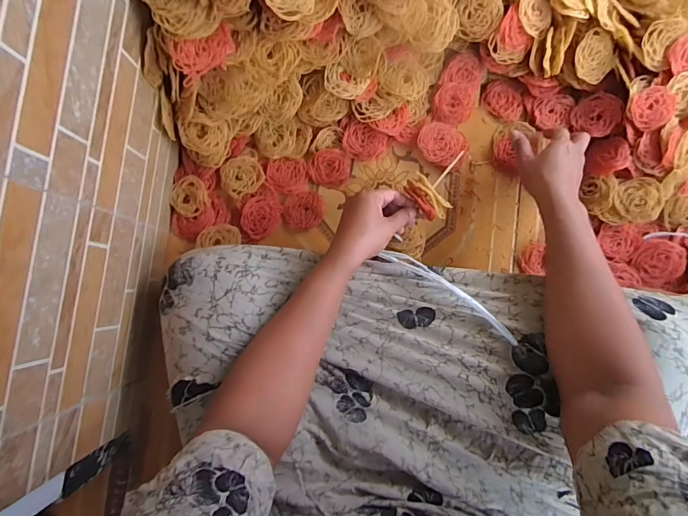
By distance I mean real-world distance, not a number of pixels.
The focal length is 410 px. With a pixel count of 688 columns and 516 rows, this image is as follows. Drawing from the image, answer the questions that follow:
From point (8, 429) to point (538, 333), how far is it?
1.649ft

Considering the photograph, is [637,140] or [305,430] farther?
[637,140]

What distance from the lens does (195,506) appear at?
0.290 metres

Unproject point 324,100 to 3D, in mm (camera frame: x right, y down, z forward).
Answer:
(-27, -215, 559)

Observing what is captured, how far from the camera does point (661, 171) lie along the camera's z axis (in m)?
0.556

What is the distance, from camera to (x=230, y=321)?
44.1 cm

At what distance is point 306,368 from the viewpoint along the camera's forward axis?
427 millimetres

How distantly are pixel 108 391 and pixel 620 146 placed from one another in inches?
28.65

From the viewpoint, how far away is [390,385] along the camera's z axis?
450mm

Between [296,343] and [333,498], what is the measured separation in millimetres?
160

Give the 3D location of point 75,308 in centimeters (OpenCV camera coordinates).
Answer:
(-26.0, 4.9, 39.7)

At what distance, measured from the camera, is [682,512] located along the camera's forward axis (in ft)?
0.818

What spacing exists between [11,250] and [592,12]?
2.286 ft

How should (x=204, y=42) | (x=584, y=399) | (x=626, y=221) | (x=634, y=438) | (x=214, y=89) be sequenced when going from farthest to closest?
(x=626, y=221) → (x=214, y=89) → (x=204, y=42) → (x=584, y=399) → (x=634, y=438)

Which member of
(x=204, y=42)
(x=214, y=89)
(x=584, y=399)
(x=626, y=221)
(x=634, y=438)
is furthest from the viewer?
(x=626, y=221)

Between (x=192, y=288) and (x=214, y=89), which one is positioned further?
(x=214, y=89)

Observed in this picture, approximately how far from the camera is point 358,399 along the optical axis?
1.486ft

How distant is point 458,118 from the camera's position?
60.0cm

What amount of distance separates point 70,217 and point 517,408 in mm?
475

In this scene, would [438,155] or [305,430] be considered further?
[438,155]

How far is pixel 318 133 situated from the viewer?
583 mm

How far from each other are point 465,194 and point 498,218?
59 millimetres

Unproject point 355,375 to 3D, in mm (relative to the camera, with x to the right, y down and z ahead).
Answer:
(14, 134, 466)
